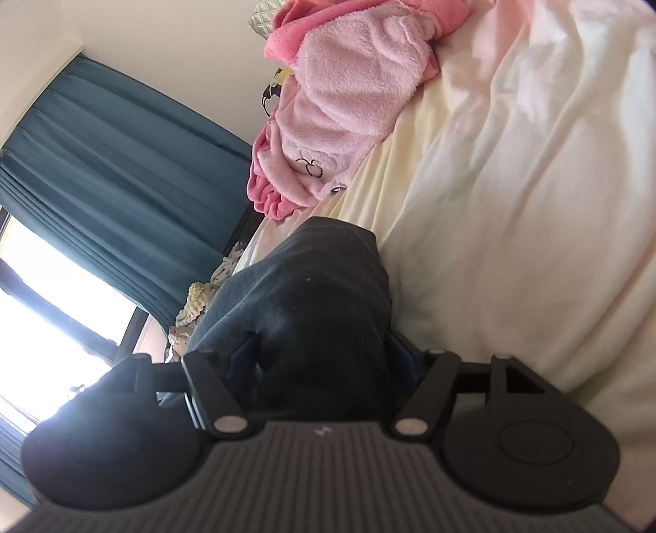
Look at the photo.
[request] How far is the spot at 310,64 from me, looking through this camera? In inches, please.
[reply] 12.3 in
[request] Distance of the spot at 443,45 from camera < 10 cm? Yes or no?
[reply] no
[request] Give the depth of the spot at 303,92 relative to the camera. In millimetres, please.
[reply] 408 mm
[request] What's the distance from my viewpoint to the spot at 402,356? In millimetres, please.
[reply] 100 mm
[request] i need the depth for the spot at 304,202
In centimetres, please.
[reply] 50.1 cm
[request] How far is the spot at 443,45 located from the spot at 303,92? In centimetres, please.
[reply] 23.1 cm
